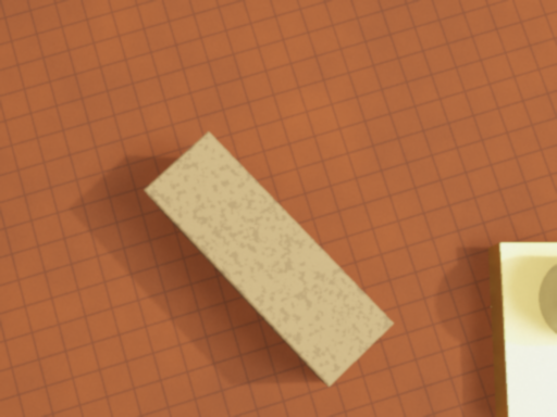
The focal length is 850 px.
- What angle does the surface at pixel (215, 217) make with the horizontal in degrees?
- Around 0 degrees
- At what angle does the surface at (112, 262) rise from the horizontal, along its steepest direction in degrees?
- Around 0 degrees
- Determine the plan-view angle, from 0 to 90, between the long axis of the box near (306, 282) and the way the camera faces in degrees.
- Around 44 degrees
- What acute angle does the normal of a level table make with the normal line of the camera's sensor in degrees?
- Around 10 degrees
